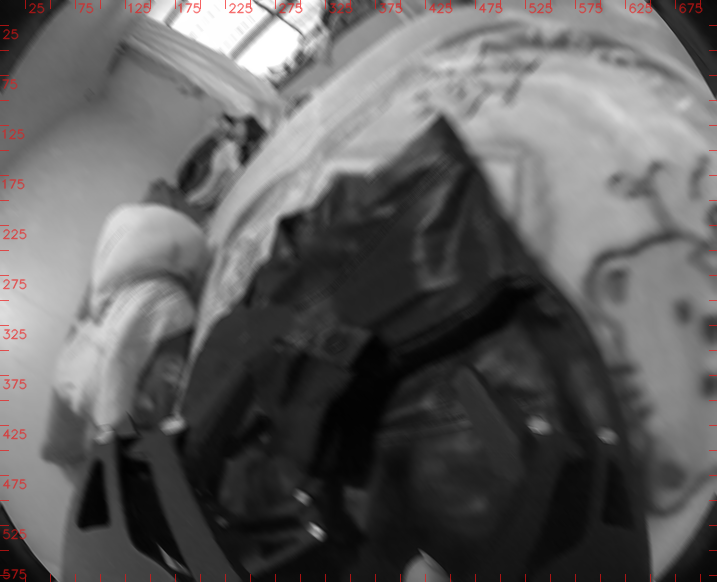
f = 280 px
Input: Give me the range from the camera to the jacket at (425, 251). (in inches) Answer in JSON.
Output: {"value_in": 7.4}
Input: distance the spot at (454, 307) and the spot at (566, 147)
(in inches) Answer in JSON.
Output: {"value_in": 6.6}
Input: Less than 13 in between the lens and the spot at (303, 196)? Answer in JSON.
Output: {"value": false}
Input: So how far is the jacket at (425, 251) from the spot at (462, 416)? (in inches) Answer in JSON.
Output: {"value_in": 4.5}
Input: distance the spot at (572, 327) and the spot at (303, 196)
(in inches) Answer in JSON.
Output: {"value_in": 19.0}
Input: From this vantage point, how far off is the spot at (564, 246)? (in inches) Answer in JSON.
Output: {"value_in": 5.4}
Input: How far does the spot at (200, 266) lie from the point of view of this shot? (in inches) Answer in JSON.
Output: {"value_in": 36.1}
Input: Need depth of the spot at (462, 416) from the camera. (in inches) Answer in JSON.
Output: {"value_in": 5.4}
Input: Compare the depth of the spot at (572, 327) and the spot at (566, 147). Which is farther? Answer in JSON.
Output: {"value": "spot at (566, 147)"}
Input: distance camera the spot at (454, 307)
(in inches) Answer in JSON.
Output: {"value_in": 6.1}
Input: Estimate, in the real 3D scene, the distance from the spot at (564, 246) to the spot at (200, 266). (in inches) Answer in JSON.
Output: {"value_in": 41.9}
